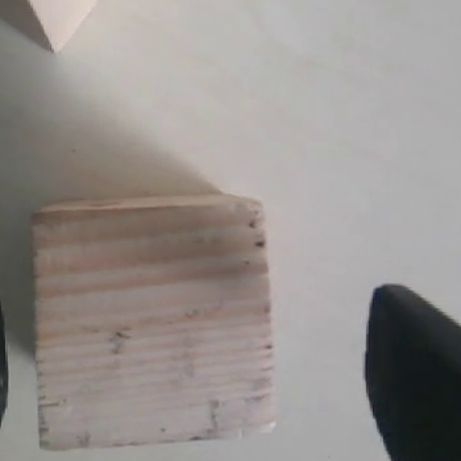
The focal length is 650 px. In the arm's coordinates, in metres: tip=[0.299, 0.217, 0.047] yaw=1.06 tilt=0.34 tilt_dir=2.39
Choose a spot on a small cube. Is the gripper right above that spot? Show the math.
Small cube: at (156, 353)
Where the gripper would land: (176, 311)
Offset right in the image ≈ -0.005 m
Offset up in the image ≈ -0.008 m
Image right, in the arm's axes = (cos(yaw), sin(yaw)) = (cos(1.06), sin(1.06)) = (0.489, 0.872)
Image up, in the arm's axes = (-sin(yaw), cos(yaw)) = (-0.872, 0.489)
Move = offset right × image right + offset up × image up = -0.005 × (0.489, 0.872) + (-0.008) × (-0.872, 0.489) = (0.005, -0.008) m
Goal = tip + move = (0.299, 0.217) + (0.005, -0.008) = (0.304, 0.209) m
Distance to move = √(0.005² + (-0.008)²) = 0.009 m
Lined up (within 0.02 m)? 0.009 < 0.02, so yes
